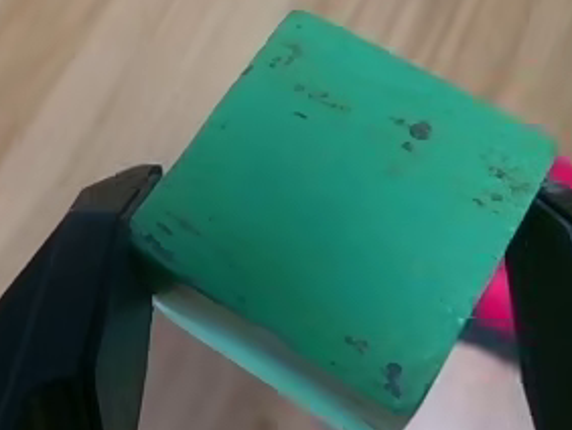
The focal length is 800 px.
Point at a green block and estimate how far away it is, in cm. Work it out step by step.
Location: (329, 228)
Edges: (242, 366), (425, 73)
Size in the image = √((425 - 242)² + (366 - 73)²) = 345 px
True size ≈ 4.5 cm
Distance from the camera = focal length · true size / size in the image = 800 · 4.5 / 345 = 10.4 cm
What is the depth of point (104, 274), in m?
0.091
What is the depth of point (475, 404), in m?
0.237
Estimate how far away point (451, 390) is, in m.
0.239
